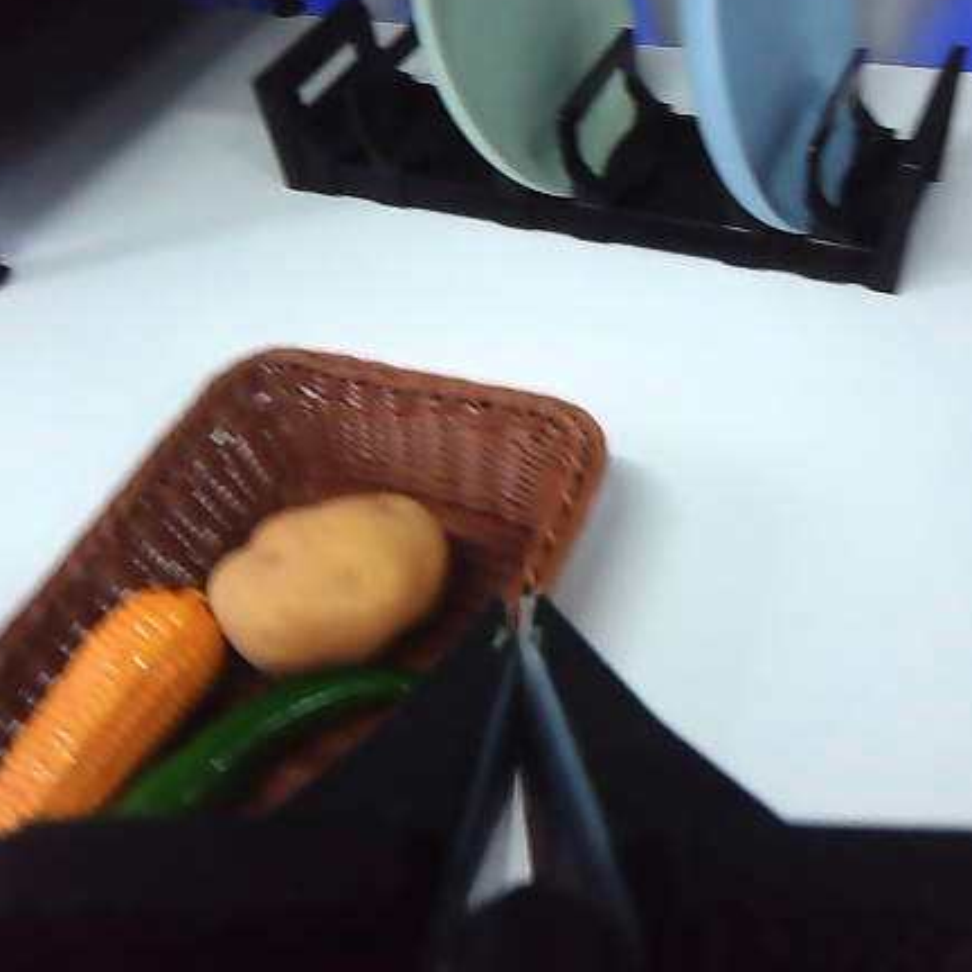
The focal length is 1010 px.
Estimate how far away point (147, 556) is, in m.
0.428
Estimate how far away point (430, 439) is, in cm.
45.9
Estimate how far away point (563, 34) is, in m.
0.630
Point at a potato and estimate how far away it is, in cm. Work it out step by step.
Location: (327, 579)
Edge pixels: (213, 616), (448, 552)
Span in the image = √((448 - 213)² + (616 - 552)²) = 244 px
Actual span ≈ 9.2 cm
Depth = focal length × actual span / span in the image = 1010 × 9.2 / 244 = 38.1 cm
